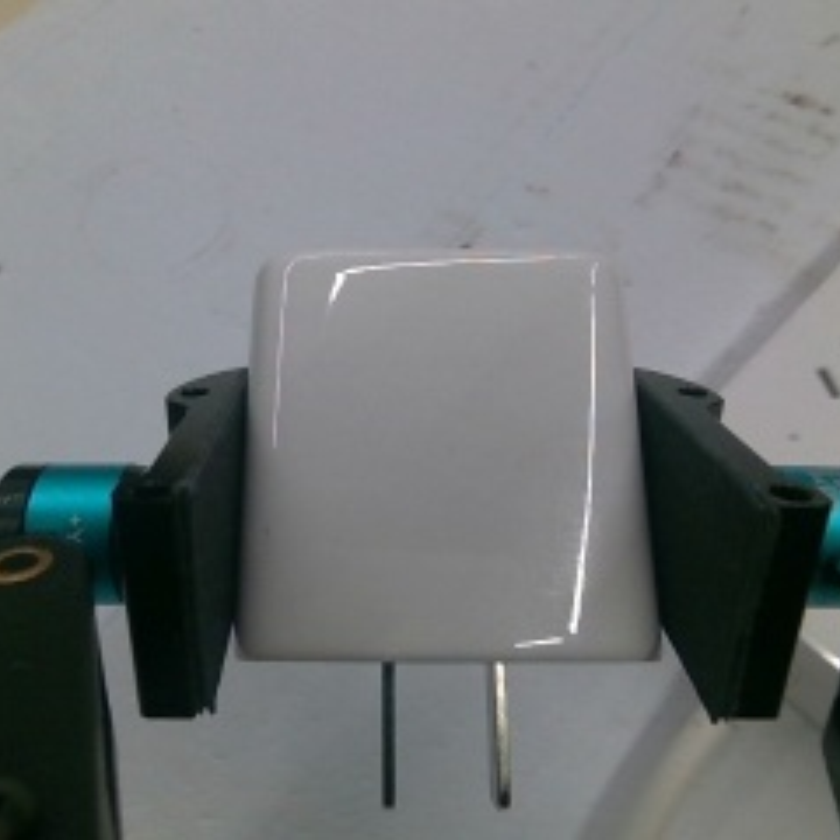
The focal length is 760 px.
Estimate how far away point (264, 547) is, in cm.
7.8
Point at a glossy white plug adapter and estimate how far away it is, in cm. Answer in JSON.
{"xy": [446, 491], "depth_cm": 7.8}
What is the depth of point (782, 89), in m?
0.250
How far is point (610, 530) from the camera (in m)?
0.077
